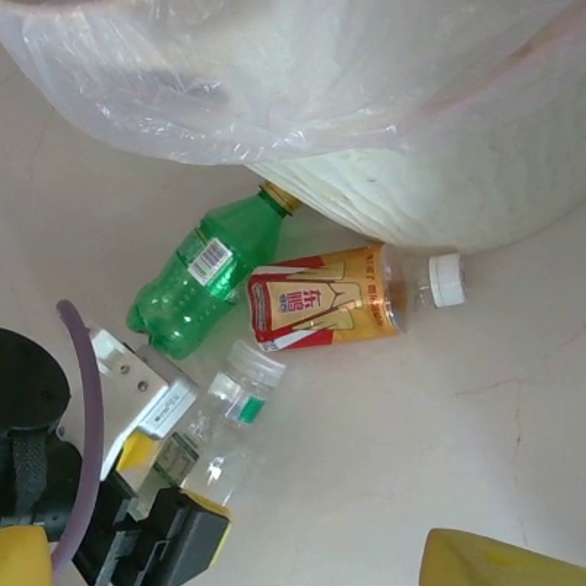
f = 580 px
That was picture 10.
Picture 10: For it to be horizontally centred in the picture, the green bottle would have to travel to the right.
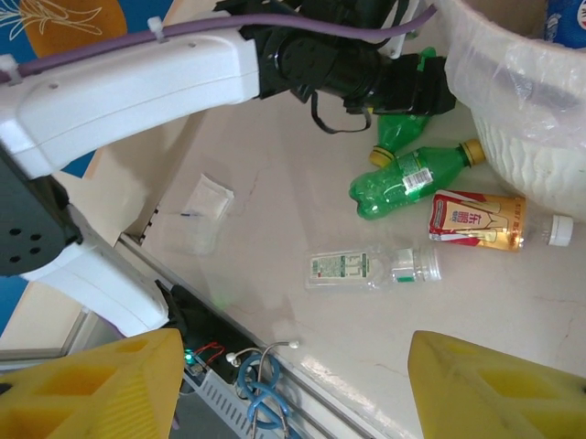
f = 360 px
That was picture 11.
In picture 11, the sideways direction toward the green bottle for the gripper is right.
